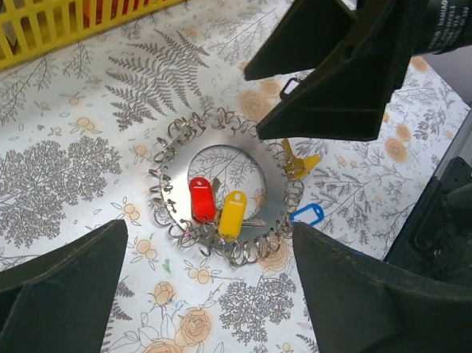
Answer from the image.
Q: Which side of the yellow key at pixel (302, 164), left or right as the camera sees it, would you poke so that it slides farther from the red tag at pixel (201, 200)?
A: left
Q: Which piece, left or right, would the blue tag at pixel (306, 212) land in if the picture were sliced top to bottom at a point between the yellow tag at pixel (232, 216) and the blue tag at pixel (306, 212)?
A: right
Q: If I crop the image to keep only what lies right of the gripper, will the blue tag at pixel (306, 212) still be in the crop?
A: yes
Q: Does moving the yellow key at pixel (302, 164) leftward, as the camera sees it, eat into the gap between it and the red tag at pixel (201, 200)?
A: yes
